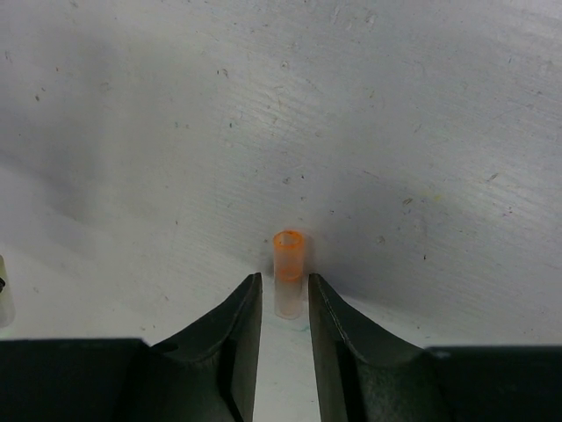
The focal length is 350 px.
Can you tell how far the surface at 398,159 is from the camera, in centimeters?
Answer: 11cm
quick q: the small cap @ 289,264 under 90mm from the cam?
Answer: no
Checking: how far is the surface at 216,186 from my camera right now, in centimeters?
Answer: 14cm
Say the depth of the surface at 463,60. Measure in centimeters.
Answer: 10cm
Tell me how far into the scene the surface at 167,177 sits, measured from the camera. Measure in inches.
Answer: 6in
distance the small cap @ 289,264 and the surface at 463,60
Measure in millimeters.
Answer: 93mm
